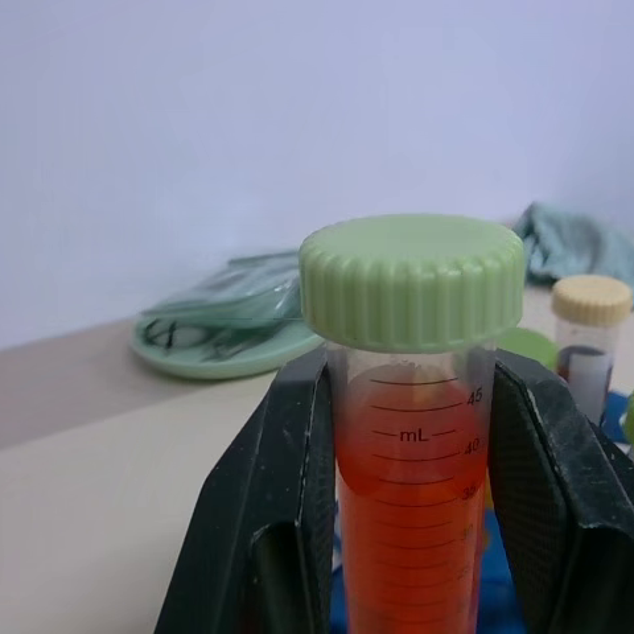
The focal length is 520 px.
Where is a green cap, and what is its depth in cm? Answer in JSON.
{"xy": [420, 283], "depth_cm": 6.6}
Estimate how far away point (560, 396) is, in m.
0.08
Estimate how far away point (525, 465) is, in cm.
7.2
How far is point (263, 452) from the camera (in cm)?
6.8
